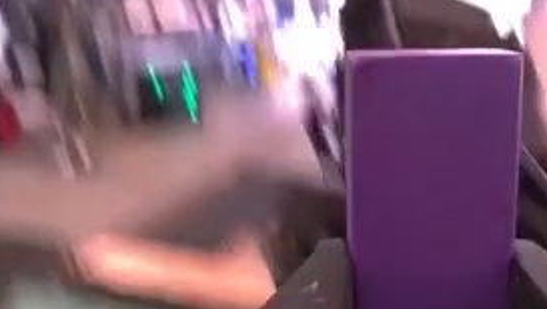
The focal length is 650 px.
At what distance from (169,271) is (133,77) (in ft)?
13.511

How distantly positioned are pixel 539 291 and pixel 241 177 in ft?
12.567

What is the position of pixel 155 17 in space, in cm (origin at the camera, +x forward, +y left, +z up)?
(472.3, 80.1, 95.6)

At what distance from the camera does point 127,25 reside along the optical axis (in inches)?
185.27

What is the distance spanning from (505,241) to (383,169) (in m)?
0.022

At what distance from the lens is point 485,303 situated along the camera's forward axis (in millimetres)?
96

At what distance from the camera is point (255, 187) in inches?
146.19

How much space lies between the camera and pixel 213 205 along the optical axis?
345.3 centimetres

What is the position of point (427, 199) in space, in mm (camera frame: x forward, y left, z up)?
(95, -23, -7)

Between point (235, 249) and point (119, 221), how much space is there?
63.9cm

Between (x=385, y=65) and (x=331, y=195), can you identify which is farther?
(x=331, y=195)

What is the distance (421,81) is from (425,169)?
13 mm

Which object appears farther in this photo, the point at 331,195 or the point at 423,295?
the point at 331,195

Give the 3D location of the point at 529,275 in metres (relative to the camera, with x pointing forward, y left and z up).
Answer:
(0.087, -0.036, -0.017)

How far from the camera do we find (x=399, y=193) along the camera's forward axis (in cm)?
9.5

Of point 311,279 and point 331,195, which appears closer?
point 311,279

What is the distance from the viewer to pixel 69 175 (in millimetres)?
3883

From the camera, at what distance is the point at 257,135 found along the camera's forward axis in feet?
15.904

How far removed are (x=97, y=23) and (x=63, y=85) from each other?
0.476 metres

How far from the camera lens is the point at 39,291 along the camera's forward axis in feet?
2.496

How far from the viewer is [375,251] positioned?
0.097 metres
